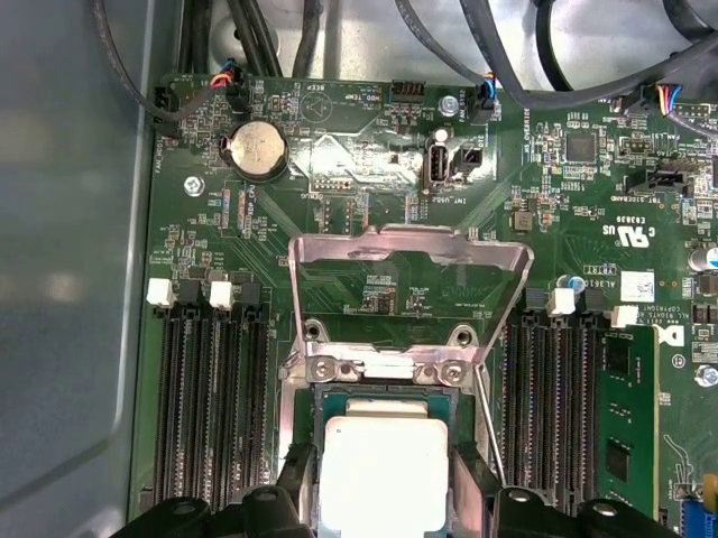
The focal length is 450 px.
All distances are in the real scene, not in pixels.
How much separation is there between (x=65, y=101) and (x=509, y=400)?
0.168 metres

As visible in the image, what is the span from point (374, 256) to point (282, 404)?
0.063 metres

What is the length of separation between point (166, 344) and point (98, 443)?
0.037m

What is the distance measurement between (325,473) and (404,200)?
0.330ft

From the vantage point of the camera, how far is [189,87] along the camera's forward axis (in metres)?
0.167

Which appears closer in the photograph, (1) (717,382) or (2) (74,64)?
(2) (74,64)

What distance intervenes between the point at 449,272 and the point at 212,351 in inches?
3.56

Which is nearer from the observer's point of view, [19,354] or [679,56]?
[19,354]

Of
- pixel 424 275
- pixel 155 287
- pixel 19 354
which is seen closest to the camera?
pixel 19 354

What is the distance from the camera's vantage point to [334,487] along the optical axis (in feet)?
0.489

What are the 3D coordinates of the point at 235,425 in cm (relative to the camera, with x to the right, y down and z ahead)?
(-4.3, 5.4, 15.8)

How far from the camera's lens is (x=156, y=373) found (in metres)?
0.158

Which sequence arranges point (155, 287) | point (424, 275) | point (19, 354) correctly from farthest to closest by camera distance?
point (424, 275) → point (155, 287) → point (19, 354)

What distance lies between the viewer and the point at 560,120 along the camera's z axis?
17.1cm

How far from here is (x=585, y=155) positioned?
0.555ft

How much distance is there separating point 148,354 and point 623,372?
0.163 metres

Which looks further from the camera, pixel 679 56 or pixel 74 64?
pixel 679 56

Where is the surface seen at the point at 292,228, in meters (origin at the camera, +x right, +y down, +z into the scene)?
(-0.024, -0.017, 0.165)

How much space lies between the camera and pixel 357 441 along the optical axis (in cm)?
14.9

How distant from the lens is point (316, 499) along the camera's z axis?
0.493 ft

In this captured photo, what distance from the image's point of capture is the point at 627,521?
0.311 feet

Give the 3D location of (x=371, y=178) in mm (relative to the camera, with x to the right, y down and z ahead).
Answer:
(6, -36, 167)

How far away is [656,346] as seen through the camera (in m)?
0.134
